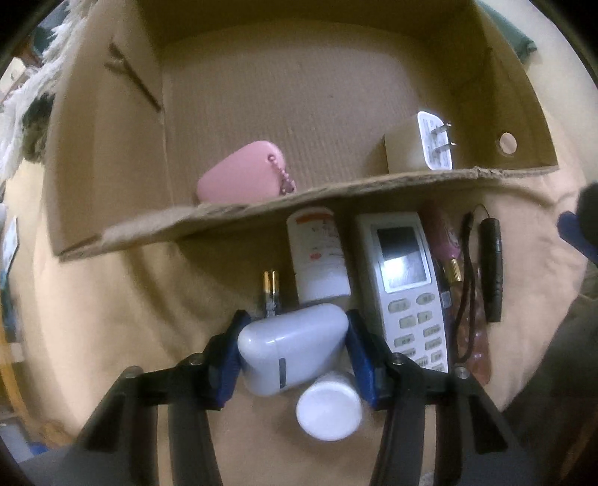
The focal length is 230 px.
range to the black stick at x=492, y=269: 0.130 m
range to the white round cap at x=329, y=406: 0.077 m
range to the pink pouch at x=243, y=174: 0.113 m
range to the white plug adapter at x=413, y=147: 0.113 m
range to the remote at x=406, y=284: 0.111 m
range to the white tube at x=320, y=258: 0.103 m
